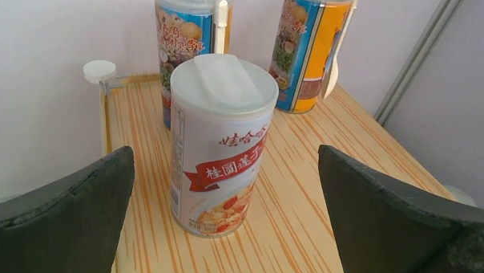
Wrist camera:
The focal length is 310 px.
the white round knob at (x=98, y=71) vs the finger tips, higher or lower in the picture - higher
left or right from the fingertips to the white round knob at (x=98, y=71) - left
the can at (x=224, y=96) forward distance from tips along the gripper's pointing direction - 38 mm
